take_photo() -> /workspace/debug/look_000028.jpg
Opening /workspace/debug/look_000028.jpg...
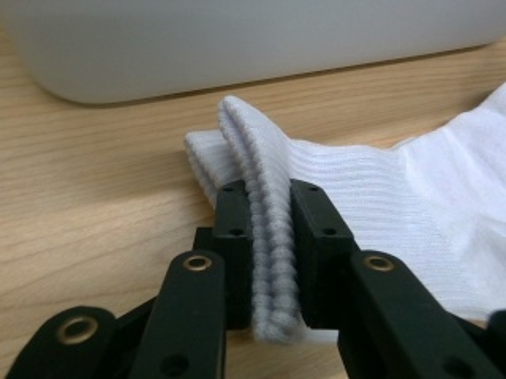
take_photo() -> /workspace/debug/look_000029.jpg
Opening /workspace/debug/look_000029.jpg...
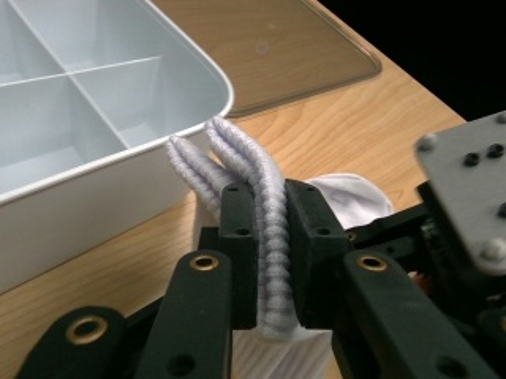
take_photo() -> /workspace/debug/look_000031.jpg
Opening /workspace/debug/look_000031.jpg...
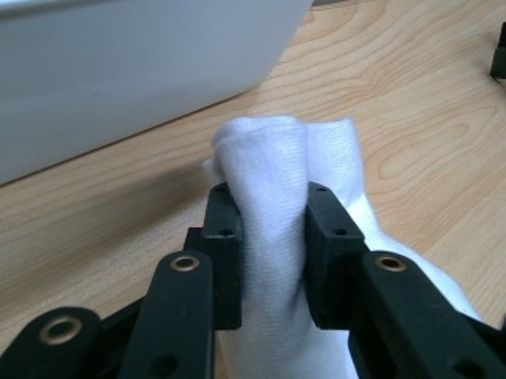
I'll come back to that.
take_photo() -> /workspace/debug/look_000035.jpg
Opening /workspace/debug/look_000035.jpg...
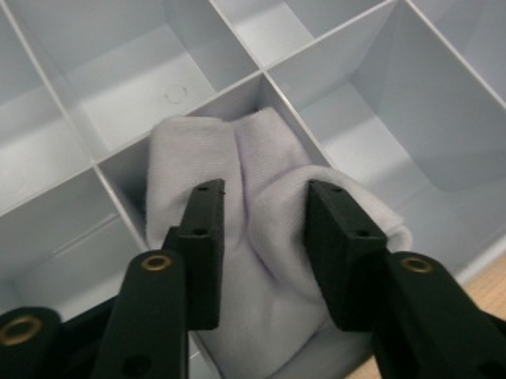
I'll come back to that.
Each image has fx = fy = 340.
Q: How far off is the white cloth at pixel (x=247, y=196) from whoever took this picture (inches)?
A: 4.8 in.
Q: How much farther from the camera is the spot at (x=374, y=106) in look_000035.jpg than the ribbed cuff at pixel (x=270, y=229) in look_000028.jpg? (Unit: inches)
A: 5.2 in.
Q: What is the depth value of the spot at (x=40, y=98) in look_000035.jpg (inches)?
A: 8.2 in.
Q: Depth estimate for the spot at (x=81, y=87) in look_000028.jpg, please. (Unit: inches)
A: 6.3 in.
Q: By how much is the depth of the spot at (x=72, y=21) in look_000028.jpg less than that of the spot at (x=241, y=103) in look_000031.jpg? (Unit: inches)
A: 3.9 in.
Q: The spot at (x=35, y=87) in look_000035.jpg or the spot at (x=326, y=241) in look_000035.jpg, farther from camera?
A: The spot at (x=35, y=87) in look_000035.jpg.
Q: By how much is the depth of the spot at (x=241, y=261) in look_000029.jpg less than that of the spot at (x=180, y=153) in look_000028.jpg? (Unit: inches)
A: 3.9 in.
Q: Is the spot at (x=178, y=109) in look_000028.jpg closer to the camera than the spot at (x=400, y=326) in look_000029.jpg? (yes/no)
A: No.
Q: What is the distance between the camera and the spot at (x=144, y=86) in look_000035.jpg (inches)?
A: 8.5 in.
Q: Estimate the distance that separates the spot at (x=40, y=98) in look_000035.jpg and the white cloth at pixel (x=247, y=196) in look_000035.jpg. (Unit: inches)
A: 6.6 in.
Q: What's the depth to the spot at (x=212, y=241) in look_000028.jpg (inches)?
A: 3.1 in.
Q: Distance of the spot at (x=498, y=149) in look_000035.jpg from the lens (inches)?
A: 6.8 in.
